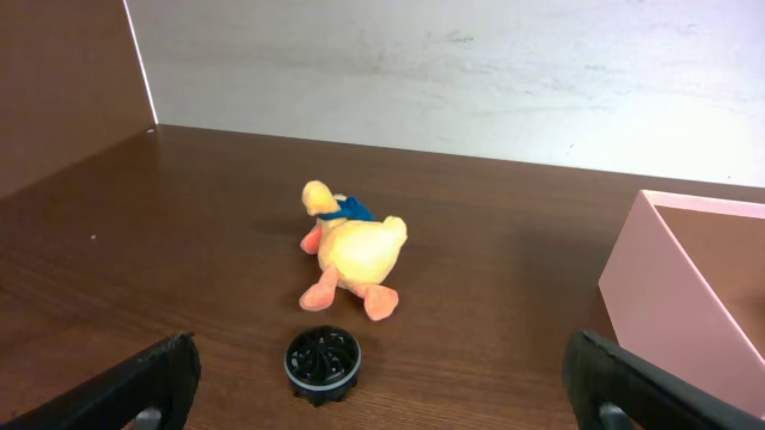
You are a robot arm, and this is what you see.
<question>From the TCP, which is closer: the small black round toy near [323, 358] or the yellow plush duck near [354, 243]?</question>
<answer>The small black round toy.</answer>
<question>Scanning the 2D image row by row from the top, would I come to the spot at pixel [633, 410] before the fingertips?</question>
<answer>No.</answer>
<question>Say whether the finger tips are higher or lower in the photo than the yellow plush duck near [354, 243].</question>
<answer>Lower.</answer>
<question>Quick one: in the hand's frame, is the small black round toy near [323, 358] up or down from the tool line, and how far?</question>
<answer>Down by 0.128 m.</answer>
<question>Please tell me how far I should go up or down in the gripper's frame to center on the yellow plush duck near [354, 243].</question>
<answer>Down by 0.090 m.</answer>
